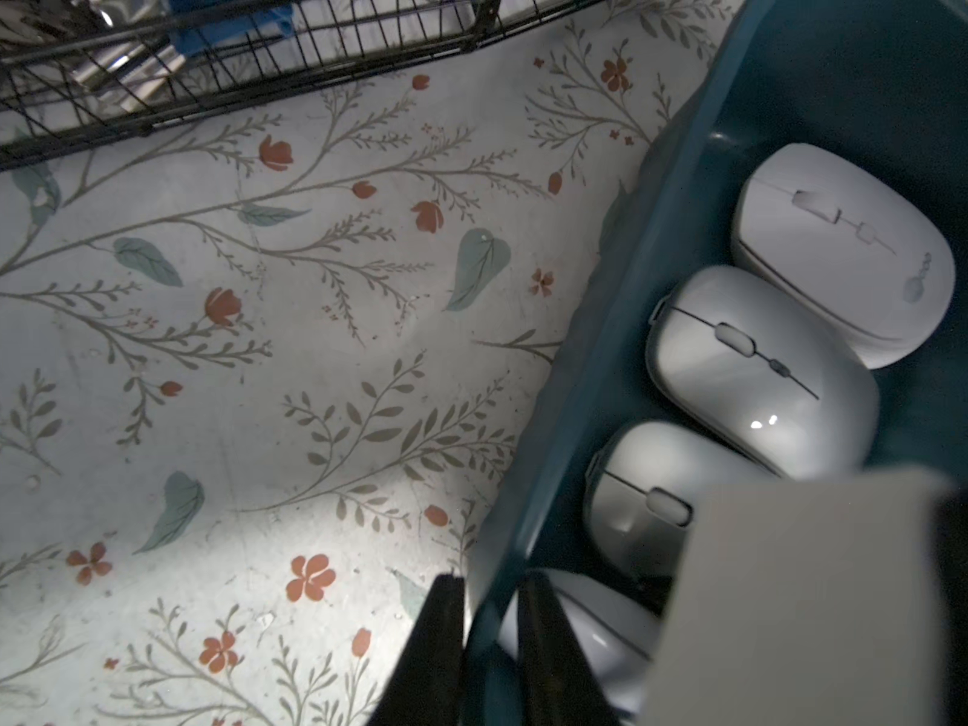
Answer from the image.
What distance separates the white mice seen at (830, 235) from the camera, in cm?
approx. 14.6cm

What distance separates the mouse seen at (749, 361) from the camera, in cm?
approx. 13.3cm

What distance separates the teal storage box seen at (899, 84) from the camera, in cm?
approx. 13.5cm

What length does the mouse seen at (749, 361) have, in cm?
approx. 8.3cm

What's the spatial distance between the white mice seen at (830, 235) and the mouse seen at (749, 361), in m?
approx. 0.058m

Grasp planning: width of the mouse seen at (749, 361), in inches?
approx. 2.0in

